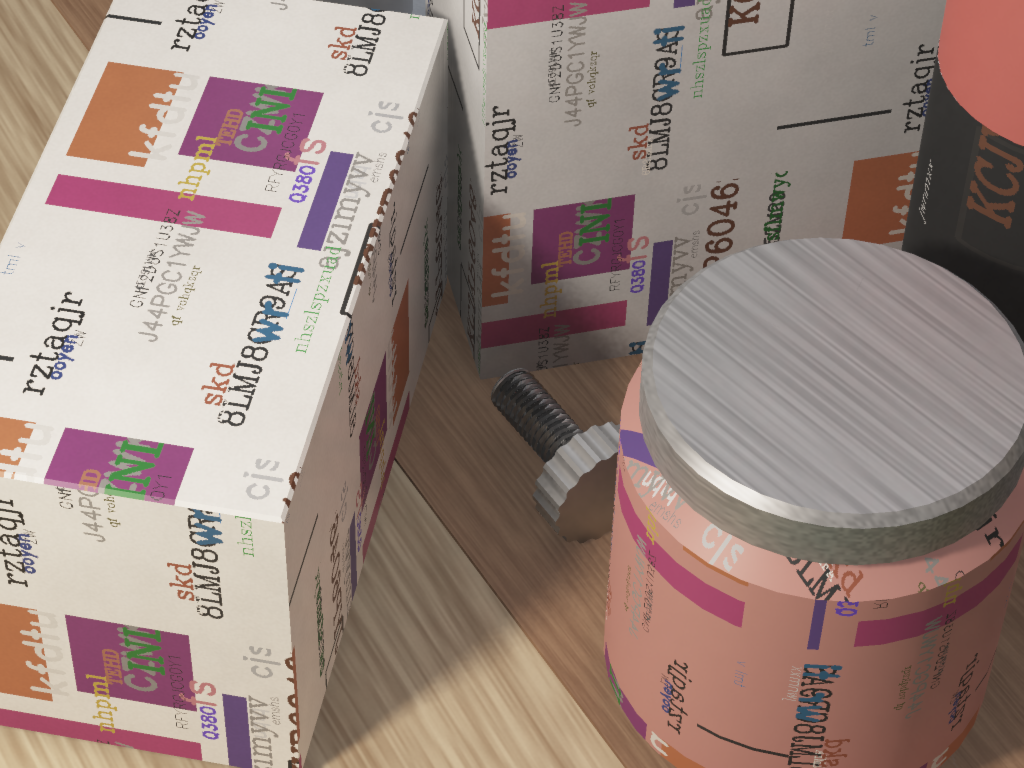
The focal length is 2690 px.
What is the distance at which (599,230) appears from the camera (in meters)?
0.63

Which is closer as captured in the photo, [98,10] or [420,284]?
[420,284]

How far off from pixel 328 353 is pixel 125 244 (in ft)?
0.18

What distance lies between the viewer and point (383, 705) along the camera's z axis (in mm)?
597

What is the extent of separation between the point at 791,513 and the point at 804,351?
0.04 meters

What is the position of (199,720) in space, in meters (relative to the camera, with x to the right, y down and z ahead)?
(-0.067, 0.072, 0.572)

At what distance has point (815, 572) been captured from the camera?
1.704 ft

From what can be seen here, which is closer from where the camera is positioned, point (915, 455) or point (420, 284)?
point (915, 455)

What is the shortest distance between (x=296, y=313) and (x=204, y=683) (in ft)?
0.26

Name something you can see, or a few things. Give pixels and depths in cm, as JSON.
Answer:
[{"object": "jar", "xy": [816, 511], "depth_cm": 50.9}]

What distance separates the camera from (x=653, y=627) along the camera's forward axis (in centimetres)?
55.5

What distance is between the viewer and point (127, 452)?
20.79 inches

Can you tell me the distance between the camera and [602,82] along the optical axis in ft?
1.97

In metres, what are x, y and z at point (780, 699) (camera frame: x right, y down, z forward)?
(0.054, 0.064, 0.545)

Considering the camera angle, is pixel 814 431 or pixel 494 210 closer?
pixel 814 431

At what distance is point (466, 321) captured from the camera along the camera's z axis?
2.191 feet

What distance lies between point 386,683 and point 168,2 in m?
0.17

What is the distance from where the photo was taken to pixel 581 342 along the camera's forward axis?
66.0cm
